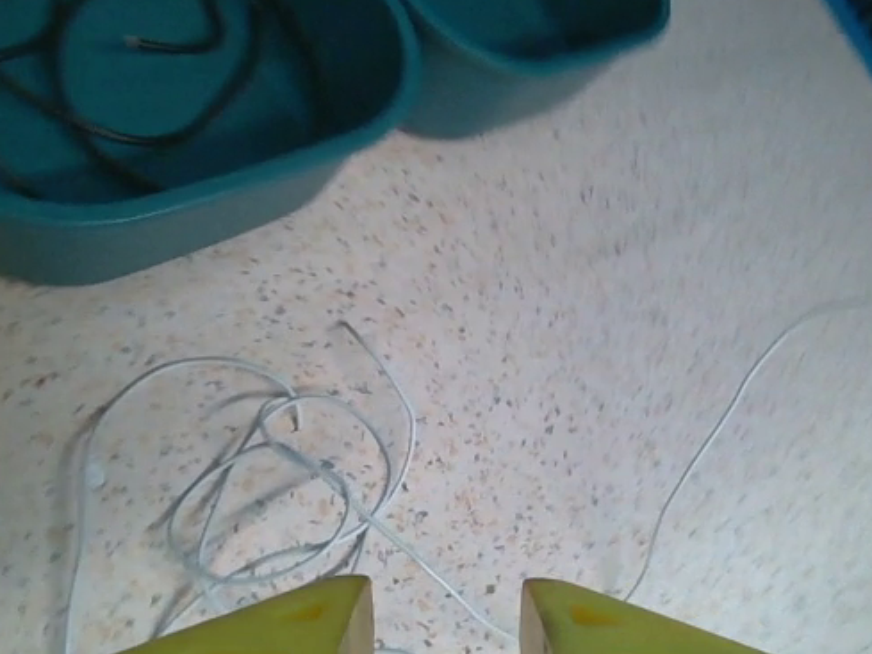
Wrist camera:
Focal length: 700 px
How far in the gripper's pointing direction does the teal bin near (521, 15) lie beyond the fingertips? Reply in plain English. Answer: The teal bin near (521, 15) lies ahead of the gripper tips, along the gripper axis, by 34.6 cm.
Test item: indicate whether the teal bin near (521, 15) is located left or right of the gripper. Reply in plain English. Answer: With respect to the fingers, the teal bin near (521, 15) is located on the right.
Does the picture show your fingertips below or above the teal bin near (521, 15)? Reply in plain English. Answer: The fingertips appear below the teal bin near (521, 15) in the picture.
